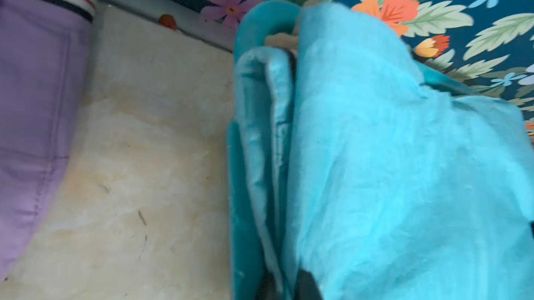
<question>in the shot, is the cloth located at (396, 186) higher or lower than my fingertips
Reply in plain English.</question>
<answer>In the shot, the cloth located at (396, 186) appears higher than the fingertips.</answer>
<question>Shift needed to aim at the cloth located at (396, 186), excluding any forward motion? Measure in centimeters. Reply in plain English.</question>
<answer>6.0 cm to the right and 0.4 cm up in the tool frame.</answer>
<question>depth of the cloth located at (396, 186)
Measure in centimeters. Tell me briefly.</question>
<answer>Roughly 14.2 cm from the viewpoint.</answer>
